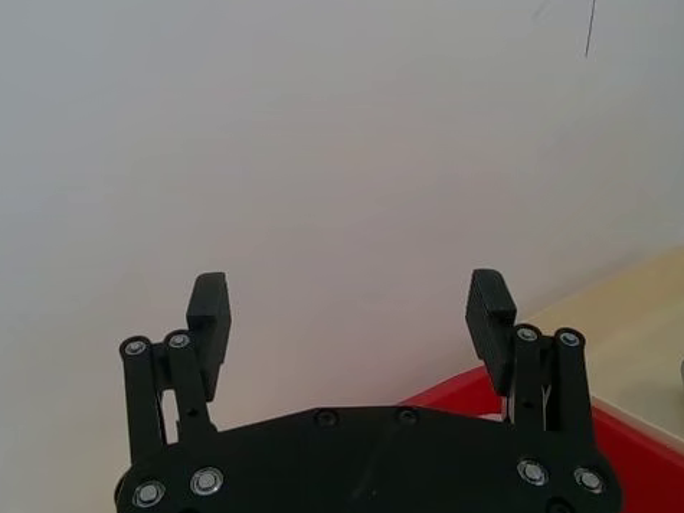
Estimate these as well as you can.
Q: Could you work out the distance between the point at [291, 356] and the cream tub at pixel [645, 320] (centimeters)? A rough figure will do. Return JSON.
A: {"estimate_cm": 44}
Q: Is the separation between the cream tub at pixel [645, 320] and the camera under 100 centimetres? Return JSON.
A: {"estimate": true}
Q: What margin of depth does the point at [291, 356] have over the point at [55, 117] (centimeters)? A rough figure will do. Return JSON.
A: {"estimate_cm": 12}
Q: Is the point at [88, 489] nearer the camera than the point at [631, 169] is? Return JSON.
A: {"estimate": true}
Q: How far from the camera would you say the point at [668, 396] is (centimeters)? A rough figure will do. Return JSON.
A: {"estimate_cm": 56}
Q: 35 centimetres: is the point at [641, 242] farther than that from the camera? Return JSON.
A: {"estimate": true}
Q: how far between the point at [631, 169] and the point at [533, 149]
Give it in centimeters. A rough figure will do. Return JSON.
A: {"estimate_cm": 17}
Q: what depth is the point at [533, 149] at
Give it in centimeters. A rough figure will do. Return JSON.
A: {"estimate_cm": 54}
